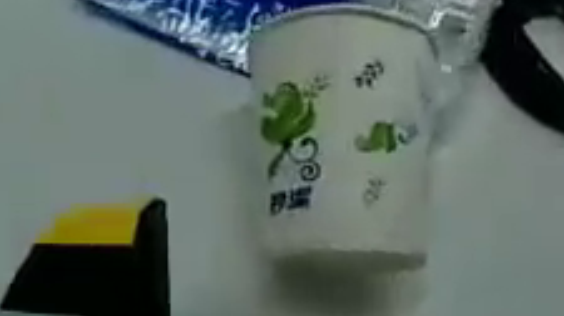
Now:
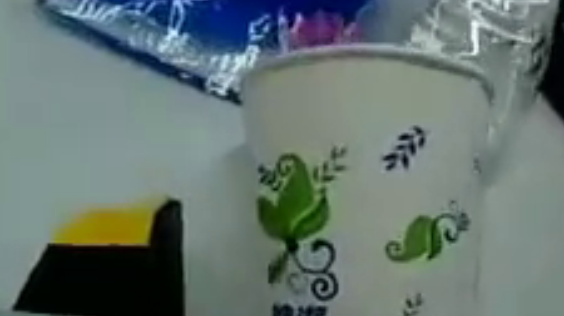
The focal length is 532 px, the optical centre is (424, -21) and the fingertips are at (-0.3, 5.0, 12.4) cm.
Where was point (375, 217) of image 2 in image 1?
[347, 120]
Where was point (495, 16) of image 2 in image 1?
[445, 1]
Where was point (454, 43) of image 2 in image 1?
[412, 22]
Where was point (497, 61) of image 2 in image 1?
[449, 40]
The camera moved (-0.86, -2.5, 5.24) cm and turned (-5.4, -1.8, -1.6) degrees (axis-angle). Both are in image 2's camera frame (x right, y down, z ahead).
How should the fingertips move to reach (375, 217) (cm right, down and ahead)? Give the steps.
Match in image 1: (347, 120)
Lens distortion: significant, but it mostly cancels in the depth
With the camera's turn undone = (347, 120) rotated by (5.4, 1.8, 1.6) degrees = (362, 65)
Parallax in y = 65 − 217 = -152 px
Pixels from centre = 65 − (-21) = 86 px
Depth = (focal length × move down − pixels from centre × move ahead) ÷ parallax = (532 × (-2.5) − 86 × 5.24) ÷ (-152) = (-1330 − 450.64) ÷ (-152) = -1780.64 ÷ (-152) = 11.7 cm
Right of the camera ≈ -1.2 cm
Down from the camera ≈ 5.6 cm
From the fingertips = (right, down, depth) − fingertips = (-1.2, 5.6, 11.7) − (-0.3, 5.0, 12.4) = (-0.9, 0.6, -0.7) cm
Between the fingers? yes
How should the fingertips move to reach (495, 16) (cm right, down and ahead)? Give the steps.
Match in image 1: (445, 1)
Lens distortion: small
With the camera's turn undone = (445, 1) rotated by (5.4, 1.8, 1.6) degrees = (462, -48)
Parallax in y = -48 − 16 = -64 px
Pixels from centre = -48 − (-21) = -27 px
Depth = (focal length × move down − pixels from centre × move ahead) ÷ parallax = (532 × (-2.5) − (-27) × 5.24) ÷ (-64) = (-1330 − (-141.48)) ÷ (-64) = -1188.52 ÷ (-64) = 18.6 cm
Right of the camera = (x − centre x) × depth ÷ focal length = (495 − 424) × 18.6 ÷ 532 = 2.5 cm
Down from the camera = (y − centre y) × depth ÷ focal length = (16 − (-21)) × 18.6 ÷ 532 = 1.3 cm
From the fingertips = (right, down, depth) − fingertips = (2.5, 1.3, 18.6) − (-0.3, 5.0, 12.4) = (2.8, -3.7, 6.2) cm
Between the fingers? no
